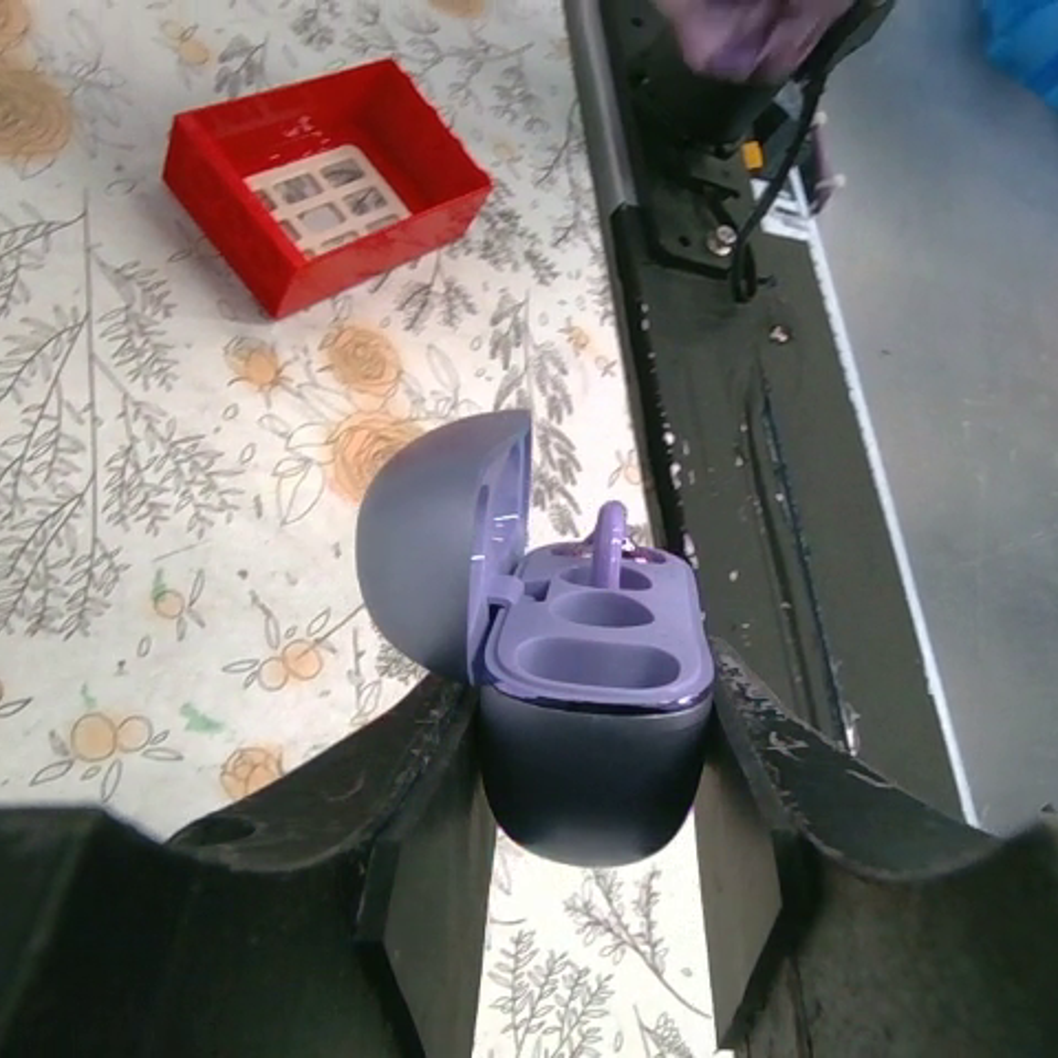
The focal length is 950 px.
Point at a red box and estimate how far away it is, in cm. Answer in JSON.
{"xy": [360, 109], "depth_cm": 37.1}
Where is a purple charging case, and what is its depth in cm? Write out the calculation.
Pixel: (560, 622)
Endpoints: (432, 432), (677, 830)
Size in the image = sqrt((677 - 432)^2 + (830 - 432)^2) = 467 px
Real size: about 5.6 cm
Distance = focal length * real size / size in the image = 950 * 5.6 / 467 = 11.4 cm
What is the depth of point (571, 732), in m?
0.101
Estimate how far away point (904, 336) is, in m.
0.524
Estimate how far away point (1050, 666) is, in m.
0.480
